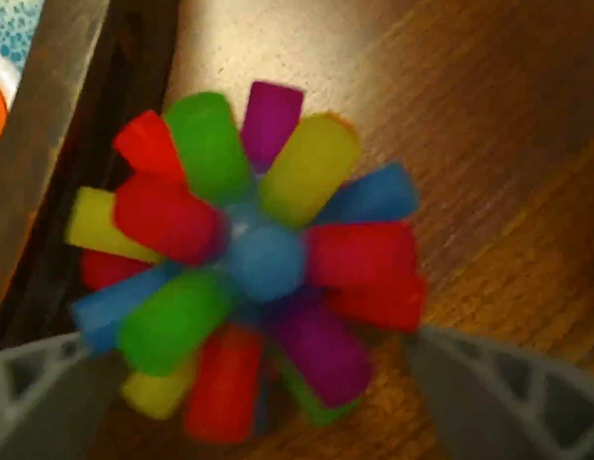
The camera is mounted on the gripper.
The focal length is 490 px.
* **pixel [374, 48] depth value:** 14.3 centimetres
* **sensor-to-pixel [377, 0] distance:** 14.3 centimetres
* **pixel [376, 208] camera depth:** 9.4 centimetres
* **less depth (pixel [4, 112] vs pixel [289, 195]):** pixel [289, 195]
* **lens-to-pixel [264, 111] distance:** 9.6 centimetres
